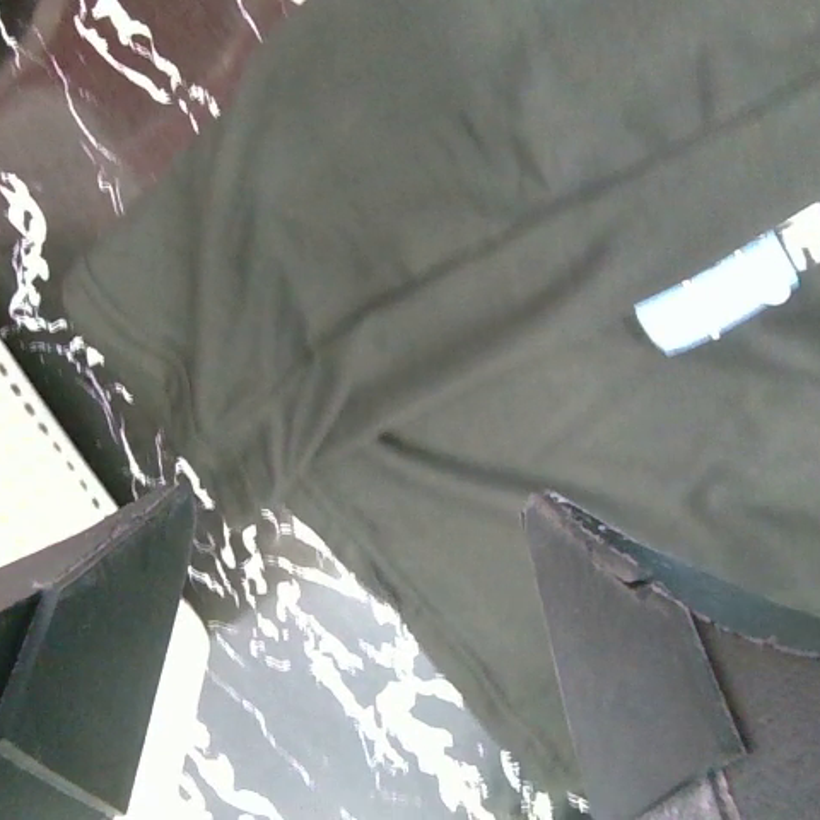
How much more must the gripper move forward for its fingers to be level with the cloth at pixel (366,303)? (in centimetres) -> Approximately 12.0 centimeters
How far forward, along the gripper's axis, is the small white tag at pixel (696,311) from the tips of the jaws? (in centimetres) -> Approximately 9.4 centimeters
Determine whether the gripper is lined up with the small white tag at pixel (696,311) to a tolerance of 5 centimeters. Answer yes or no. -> No
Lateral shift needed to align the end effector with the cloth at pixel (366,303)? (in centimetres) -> 0.1 centimeters right
